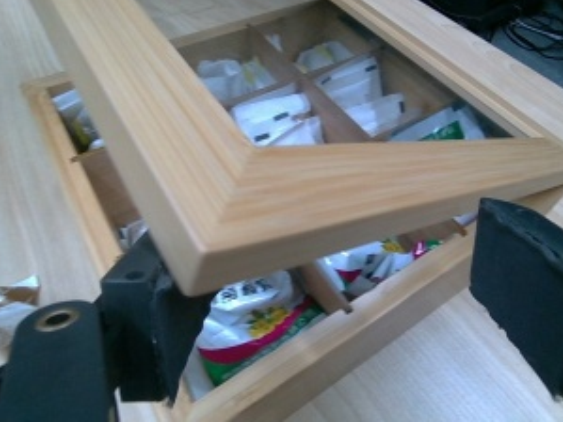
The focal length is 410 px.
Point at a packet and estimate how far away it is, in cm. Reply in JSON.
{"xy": [262, 311], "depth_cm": 18.3}
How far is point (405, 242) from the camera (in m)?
0.21
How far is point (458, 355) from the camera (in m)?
0.23
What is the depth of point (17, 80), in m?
0.36
